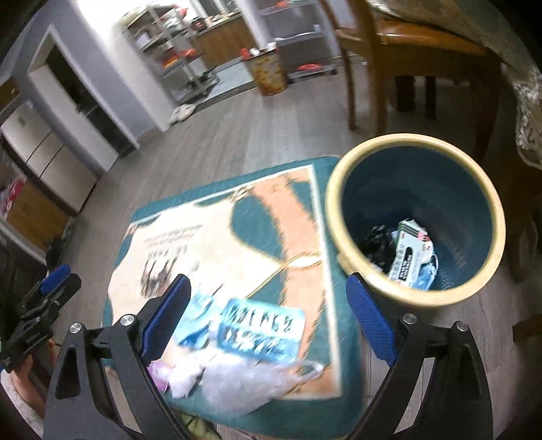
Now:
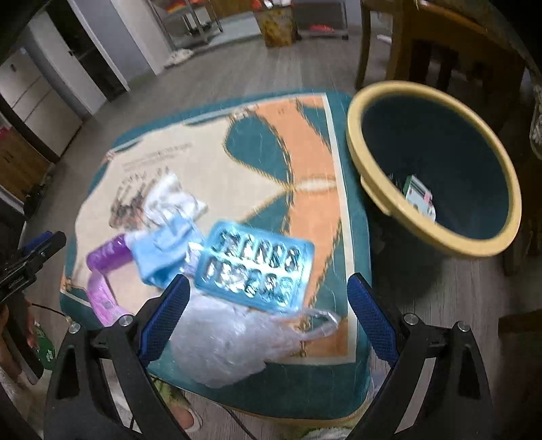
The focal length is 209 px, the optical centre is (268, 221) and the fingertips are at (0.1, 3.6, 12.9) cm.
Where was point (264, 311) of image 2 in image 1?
[268, 363]
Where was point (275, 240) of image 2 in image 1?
[274, 310]
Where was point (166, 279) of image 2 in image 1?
[196, 342]
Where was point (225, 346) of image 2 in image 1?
[239, 387]
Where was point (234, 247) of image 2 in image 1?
[244, 318]
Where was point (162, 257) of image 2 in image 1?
[191, 327]
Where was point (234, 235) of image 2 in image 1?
[243, 308]
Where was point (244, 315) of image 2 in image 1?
[253, 366]
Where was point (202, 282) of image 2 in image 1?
[222, 344]
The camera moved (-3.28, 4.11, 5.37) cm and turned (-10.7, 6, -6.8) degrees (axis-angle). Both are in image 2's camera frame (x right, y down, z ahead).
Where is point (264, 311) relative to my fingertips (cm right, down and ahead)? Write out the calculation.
Same point in image 1: (268, 363)
Lens distortion: too large to triangulate
Estimated depth ≈ 15.7 cm
Right of the camera ≈ -0.4 cm
Down from the camera ≈ 7.2 cm
From the fingertips = (right, down, depth) - fingertips = (-0.4, 7.2, 15.7) - (0.1, 3.6, 12.9) = (-0.5, 3.6, 2.8) cm
Is that point where the fingertips would close? no
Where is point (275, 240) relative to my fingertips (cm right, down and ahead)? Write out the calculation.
Same point in image 1: (274, 310)
Lens distortion: small
Corrected for the turn = (274, 310) rotated by (10.7, -6, 6.8) degrees = (245, 266)
Disparity in x = 245 - 275 = -30 px
Pixels from centre = 245 - 268 = -23 px
Depth = (focal length · move right - pixels from centre · move ahead) / disparity = (209 · (-3.28) - (-23) · 5.37) / (-30) = (-685.52 - (-123.51)) / (-30) = -562.01 / (-30) = 18.7 cm
Right of the camera = (x - centre x) · depth / focal length = (275 - 268) · 18.7 / 209 = 0.6 cm
Down from the camera = (y - centre y) · depth / focal length = (240 - 221) · 18.7 / 209 = 1.7 cm
From the fingertips = (right, down, depth) - fingertips = (0.6, 1.7, 18.7) - (0.1, 3.6, 12.9) = (0.5, -1.9, 5.8) cm
Is that point where the fingertips would close? no
